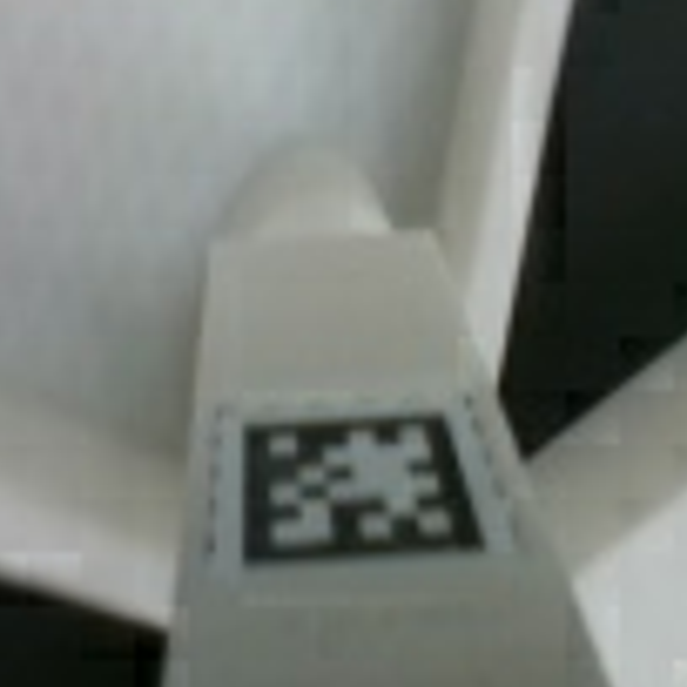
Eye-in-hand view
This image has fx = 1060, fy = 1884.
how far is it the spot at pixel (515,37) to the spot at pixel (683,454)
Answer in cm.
4.6 centimeters.
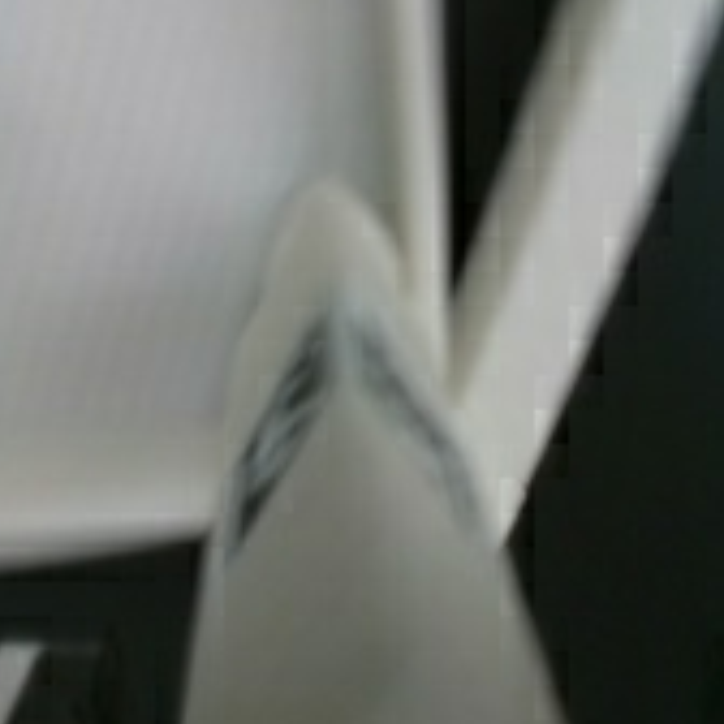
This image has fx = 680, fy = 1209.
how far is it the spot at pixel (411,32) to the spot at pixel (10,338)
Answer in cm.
10.8 centimeters.
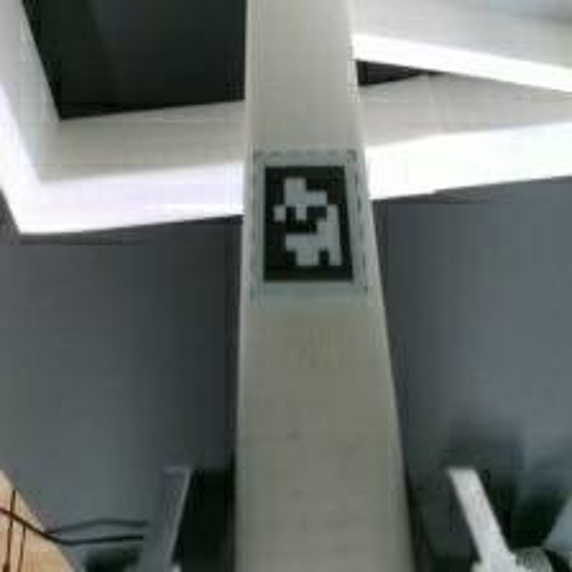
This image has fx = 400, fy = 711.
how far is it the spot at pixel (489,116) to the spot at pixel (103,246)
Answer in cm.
23.5 centimeters.
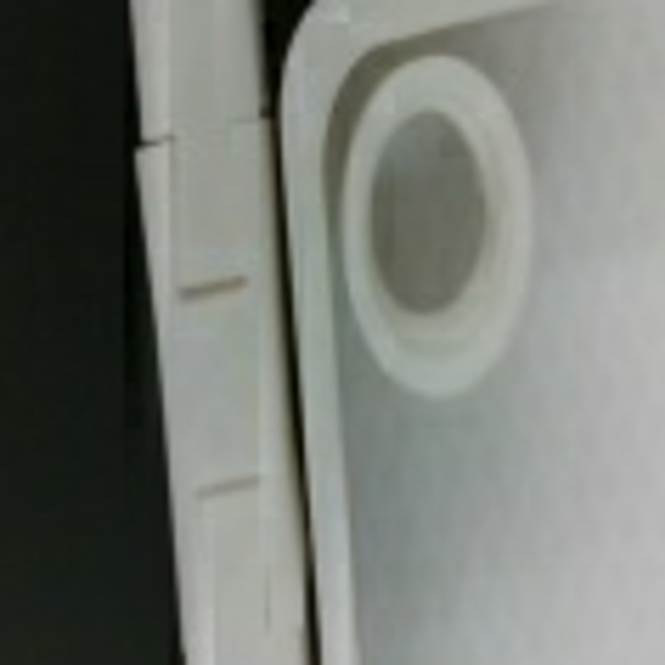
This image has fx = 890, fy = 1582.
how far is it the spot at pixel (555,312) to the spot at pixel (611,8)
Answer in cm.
3.6 centimeters.
